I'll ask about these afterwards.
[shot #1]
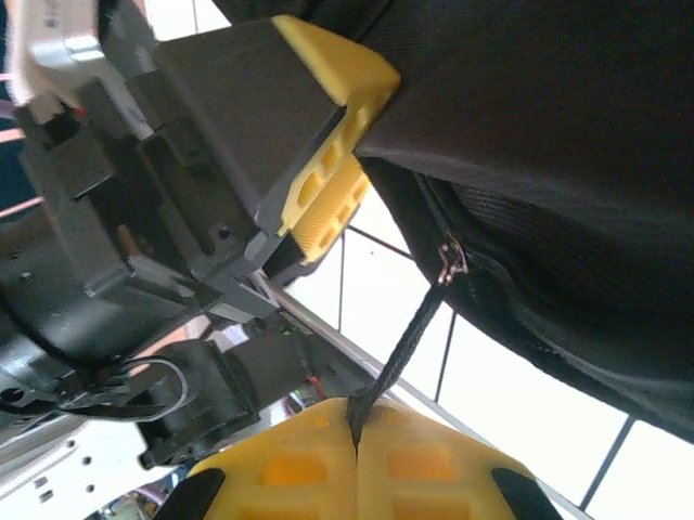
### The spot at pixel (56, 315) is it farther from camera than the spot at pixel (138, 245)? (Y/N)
Y

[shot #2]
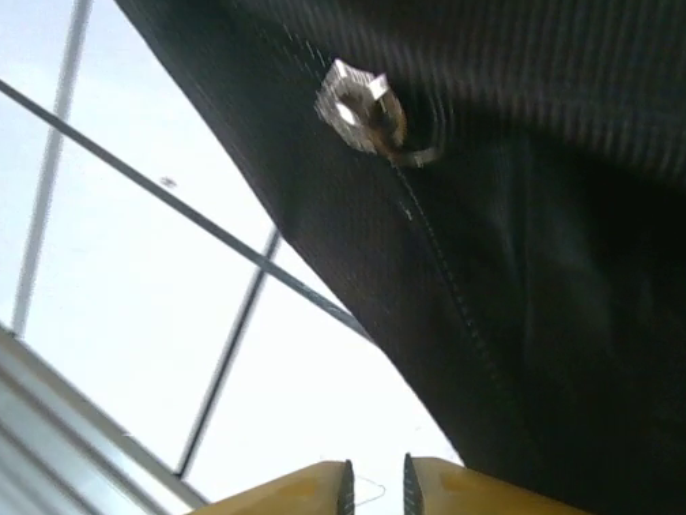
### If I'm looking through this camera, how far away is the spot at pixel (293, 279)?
16.9cm

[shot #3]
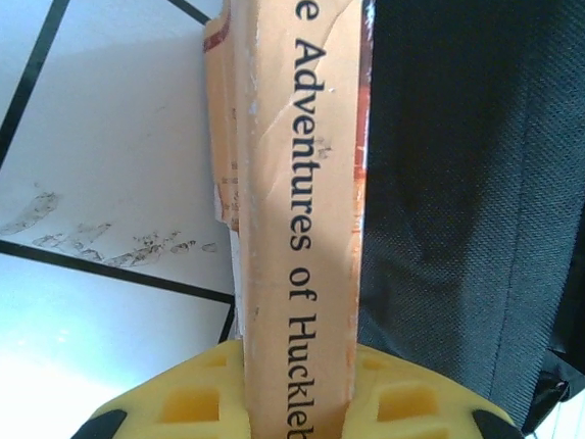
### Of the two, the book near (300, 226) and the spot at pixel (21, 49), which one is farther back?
the spot at pixel (21, 49)

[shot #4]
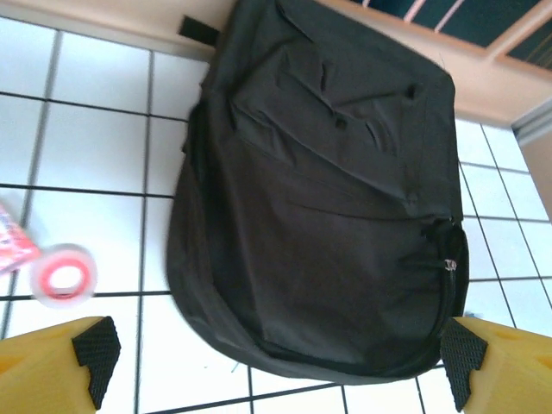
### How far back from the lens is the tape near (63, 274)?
29.4cm

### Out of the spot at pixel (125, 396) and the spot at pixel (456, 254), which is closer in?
the spot at pixel (125, 396)

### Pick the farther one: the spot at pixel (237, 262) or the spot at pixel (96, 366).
the spot at pixel (237, 262)

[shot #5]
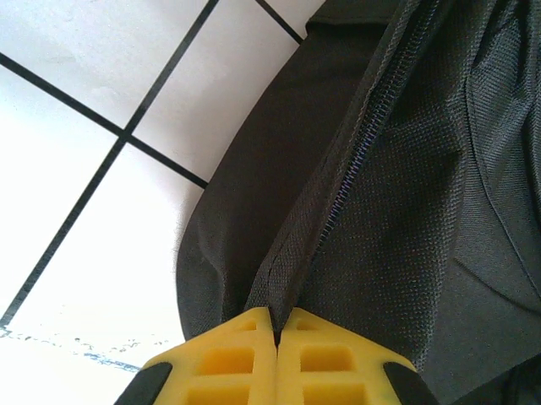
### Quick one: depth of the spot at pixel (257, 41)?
17.9cm

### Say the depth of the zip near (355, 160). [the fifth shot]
8.7cm

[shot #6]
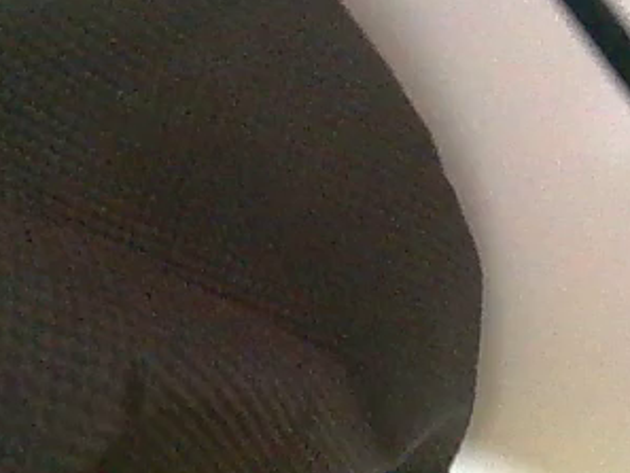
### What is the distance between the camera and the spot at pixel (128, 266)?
7.4cm

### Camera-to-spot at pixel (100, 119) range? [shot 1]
11.5cm

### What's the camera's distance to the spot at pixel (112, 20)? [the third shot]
13.1cm

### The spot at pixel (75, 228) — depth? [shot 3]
13.1cm

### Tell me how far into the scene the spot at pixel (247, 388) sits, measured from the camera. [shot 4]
31.7cm

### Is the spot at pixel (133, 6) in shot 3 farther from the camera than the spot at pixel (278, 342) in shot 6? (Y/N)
Y

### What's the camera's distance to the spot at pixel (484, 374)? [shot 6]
9.7cm

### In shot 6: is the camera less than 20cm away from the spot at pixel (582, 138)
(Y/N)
Y

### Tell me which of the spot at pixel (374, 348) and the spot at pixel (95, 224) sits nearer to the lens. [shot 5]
the spot at pixel (374, 348)

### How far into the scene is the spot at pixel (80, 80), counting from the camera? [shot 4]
37.0cm

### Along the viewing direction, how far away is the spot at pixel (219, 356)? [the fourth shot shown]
31.7cm

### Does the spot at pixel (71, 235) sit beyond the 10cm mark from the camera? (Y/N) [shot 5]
Y

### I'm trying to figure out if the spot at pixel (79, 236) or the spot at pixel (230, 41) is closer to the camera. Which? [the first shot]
the spot at pixel (79, 236)

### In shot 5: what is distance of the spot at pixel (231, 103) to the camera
17.7cm

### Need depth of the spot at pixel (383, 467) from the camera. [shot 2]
16.5cm

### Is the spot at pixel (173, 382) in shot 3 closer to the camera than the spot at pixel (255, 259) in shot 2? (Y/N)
Y

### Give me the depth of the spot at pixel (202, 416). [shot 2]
19.7cm

